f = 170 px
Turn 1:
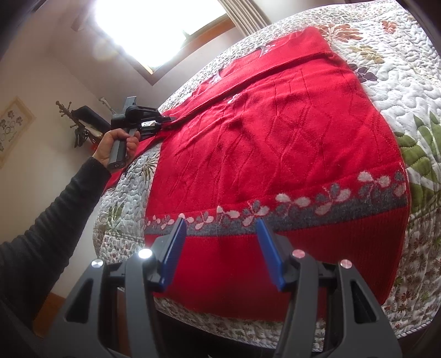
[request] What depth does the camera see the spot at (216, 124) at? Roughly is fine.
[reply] 272 millimeters
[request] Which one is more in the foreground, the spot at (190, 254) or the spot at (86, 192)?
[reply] the spot at (190, 254)
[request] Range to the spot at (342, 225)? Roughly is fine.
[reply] 106 millimeters
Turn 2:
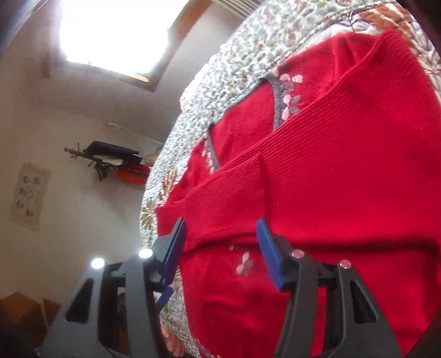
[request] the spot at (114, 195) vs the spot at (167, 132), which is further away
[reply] the spot at (167, 132)
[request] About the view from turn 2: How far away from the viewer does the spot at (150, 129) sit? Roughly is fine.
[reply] 2450 millimeters
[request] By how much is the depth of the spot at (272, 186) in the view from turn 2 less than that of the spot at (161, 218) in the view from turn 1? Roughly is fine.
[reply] 107 millimeters
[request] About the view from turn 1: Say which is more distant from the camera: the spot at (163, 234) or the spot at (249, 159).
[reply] the spot at (163, 234)
